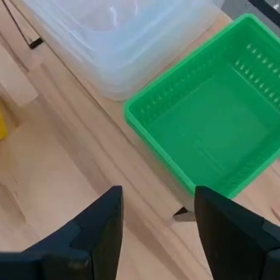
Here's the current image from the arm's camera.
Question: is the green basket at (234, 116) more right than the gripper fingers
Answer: Yep.

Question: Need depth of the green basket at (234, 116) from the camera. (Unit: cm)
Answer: 27.6 cm.

